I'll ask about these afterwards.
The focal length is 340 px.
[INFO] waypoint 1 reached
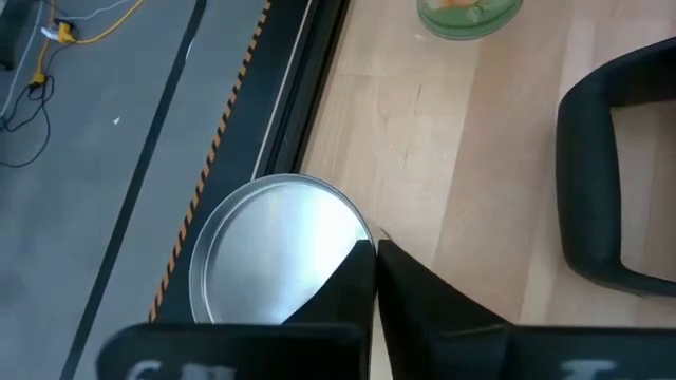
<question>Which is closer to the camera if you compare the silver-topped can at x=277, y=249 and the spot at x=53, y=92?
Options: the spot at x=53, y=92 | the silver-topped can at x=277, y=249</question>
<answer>the silver-topped can at x=277, y=249</answer>
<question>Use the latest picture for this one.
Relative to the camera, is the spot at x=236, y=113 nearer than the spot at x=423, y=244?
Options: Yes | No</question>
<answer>No</answer>
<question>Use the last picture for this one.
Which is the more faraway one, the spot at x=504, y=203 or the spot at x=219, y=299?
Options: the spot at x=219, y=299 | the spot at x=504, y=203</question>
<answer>the spot at x=504, y=203</answer>
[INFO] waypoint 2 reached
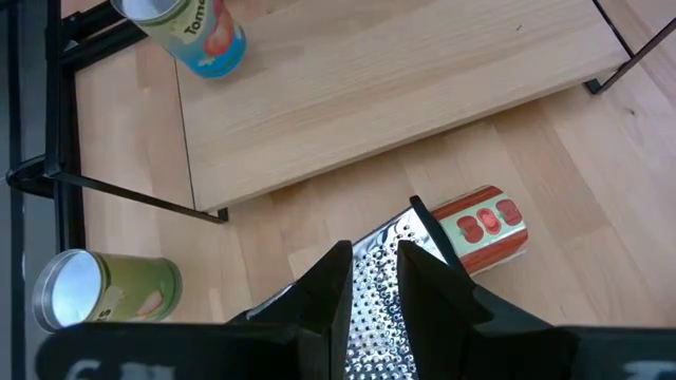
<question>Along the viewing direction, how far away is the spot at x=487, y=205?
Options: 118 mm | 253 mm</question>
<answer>253 mm</answer>
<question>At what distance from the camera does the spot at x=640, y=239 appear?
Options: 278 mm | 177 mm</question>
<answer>278 mm</answer>
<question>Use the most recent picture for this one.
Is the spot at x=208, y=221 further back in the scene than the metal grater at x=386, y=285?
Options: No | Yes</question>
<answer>Yes</answer>
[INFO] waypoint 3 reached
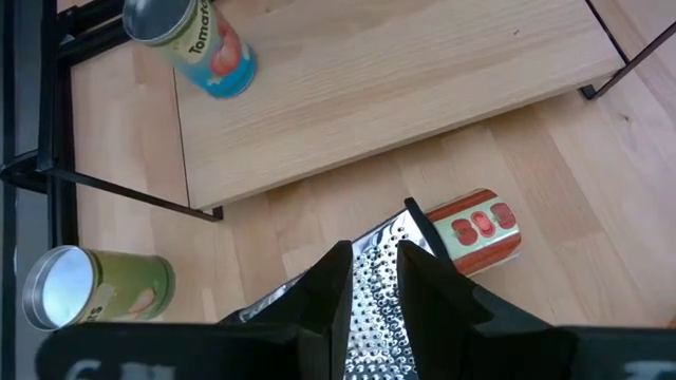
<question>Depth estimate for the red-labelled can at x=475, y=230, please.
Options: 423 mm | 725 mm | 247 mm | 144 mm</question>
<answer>247 mm</answer>
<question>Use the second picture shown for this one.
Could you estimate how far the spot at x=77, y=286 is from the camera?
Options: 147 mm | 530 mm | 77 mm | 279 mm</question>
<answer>279 mm</answer>
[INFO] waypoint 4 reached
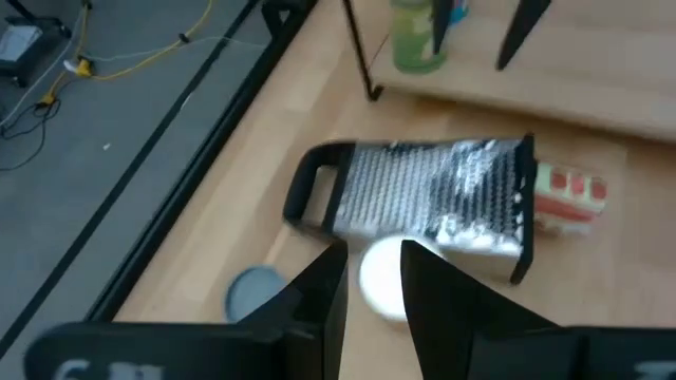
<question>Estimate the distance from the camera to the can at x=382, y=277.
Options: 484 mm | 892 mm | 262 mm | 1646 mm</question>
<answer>262 mm</answer>
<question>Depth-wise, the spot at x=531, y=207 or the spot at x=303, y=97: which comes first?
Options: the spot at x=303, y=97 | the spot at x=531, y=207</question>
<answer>the spot at x=531, y=207</answer>
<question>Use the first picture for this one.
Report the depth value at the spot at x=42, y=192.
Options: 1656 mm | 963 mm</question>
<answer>1656 mm</answer>
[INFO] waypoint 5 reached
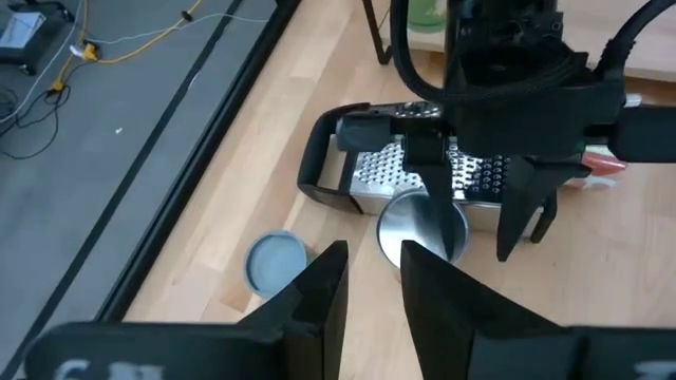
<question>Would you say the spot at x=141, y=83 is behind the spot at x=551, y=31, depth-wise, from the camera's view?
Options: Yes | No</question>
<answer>Yes</answer>
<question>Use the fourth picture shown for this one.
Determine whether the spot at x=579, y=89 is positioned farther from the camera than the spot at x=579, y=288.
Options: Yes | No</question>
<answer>Yes</answer>
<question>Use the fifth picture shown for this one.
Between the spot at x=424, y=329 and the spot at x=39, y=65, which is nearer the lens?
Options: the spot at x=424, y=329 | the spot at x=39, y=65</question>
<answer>the spot at x=424, y=329</answer>
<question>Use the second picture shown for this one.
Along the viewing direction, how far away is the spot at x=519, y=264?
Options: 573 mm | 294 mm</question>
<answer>294 mm</answer>
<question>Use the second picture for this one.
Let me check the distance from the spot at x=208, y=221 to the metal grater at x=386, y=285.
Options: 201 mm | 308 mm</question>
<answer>201 mm</answer>
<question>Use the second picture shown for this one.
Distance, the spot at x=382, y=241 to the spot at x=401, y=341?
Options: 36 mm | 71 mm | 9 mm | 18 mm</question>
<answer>71 mm</answer>
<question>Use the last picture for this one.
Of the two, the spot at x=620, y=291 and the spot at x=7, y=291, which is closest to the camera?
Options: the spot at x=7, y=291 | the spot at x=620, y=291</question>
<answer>the spot at x=620, y=291</answer>
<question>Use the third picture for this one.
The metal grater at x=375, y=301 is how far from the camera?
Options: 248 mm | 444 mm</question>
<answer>248 mm</answer>
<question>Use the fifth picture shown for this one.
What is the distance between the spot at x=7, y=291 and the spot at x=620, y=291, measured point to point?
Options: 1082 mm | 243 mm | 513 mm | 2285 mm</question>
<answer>2285 mm</answer>
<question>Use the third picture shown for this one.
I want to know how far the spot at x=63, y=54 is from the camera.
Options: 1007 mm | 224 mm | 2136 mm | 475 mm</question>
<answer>475 mm</answer>
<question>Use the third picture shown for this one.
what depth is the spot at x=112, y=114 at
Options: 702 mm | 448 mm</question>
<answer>448 mm</answer>
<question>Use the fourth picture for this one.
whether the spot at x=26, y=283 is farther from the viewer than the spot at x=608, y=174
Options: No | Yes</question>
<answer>Yes</answer>
